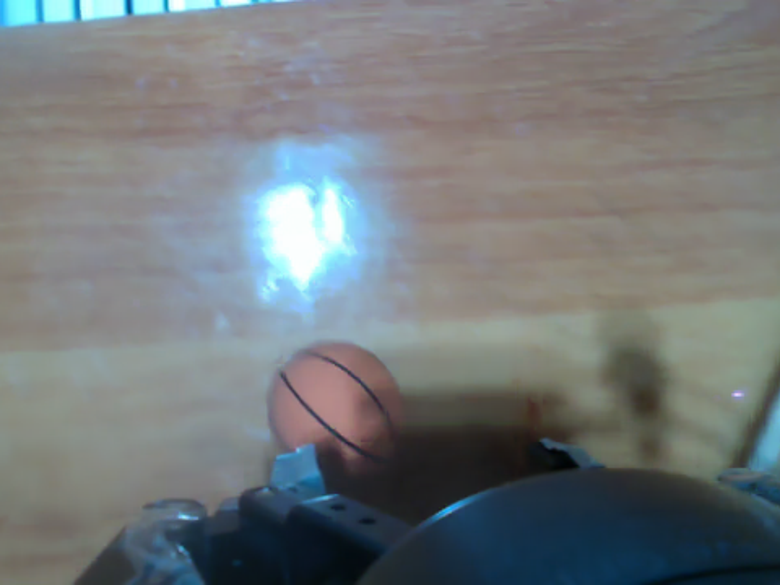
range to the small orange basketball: 14.3 inches
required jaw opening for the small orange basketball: 2.6 inches
